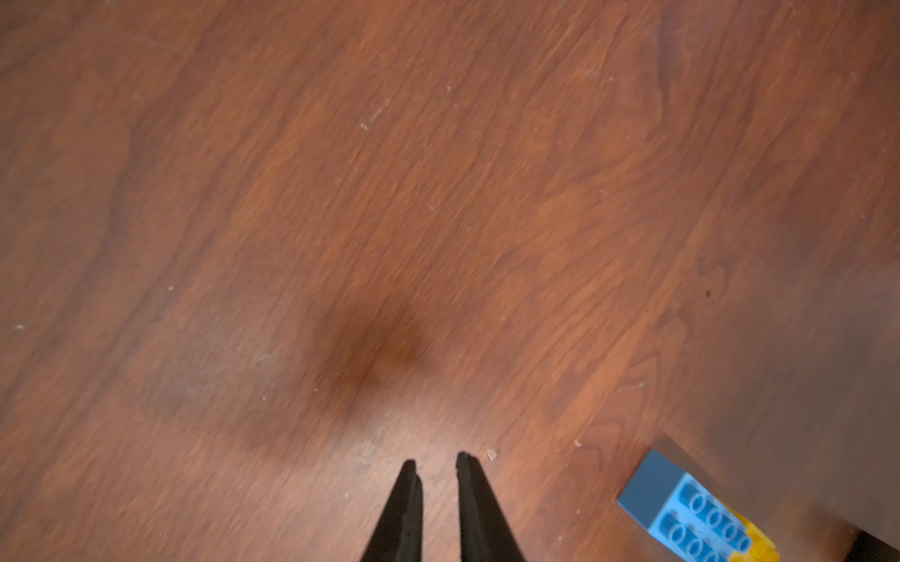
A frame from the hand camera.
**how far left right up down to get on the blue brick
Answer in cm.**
right 10.1, down 6.0

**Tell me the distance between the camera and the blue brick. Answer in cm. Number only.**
14.5

